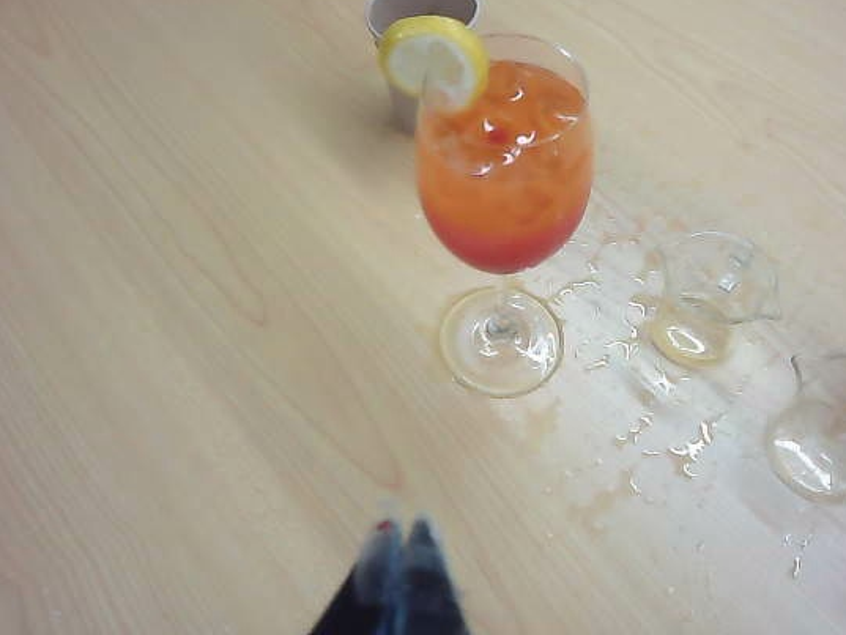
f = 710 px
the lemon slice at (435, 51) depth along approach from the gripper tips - 20.9 cm
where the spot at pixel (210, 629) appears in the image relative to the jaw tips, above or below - below
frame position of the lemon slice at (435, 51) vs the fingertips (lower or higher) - higher
